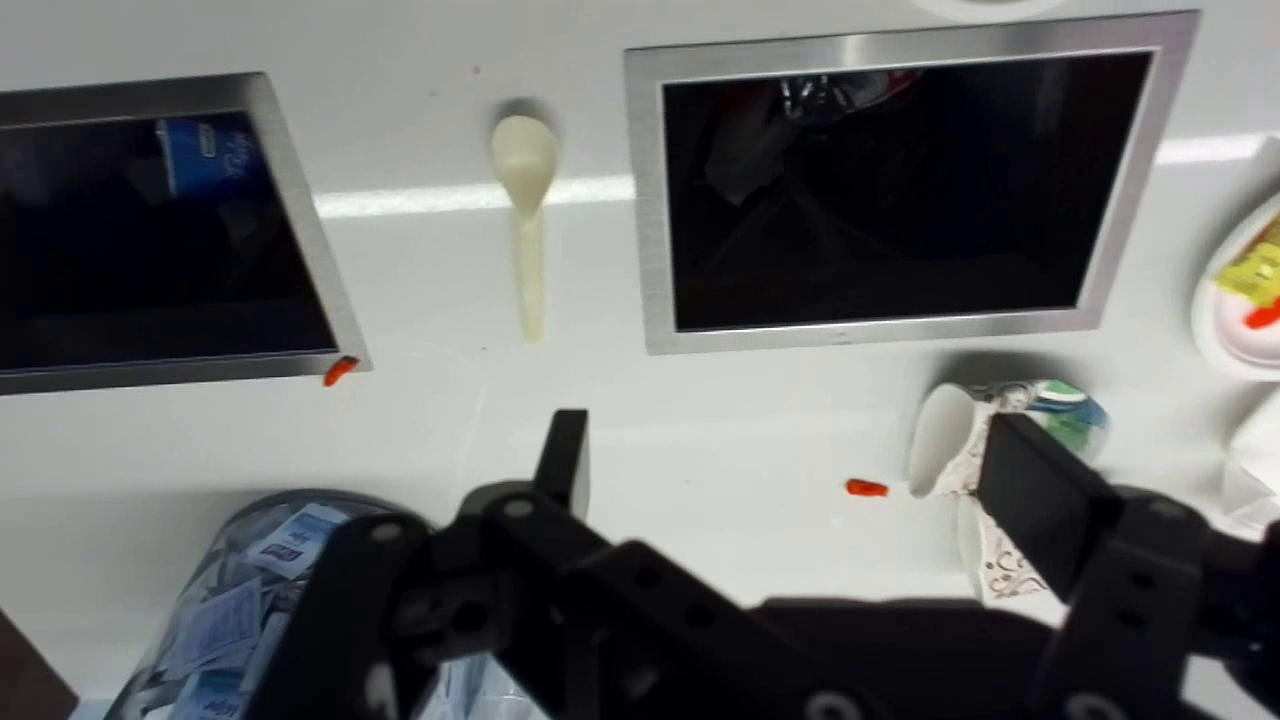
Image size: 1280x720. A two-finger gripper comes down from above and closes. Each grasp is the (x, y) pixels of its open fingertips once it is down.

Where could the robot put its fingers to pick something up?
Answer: [[499, 222], [565, 217]]

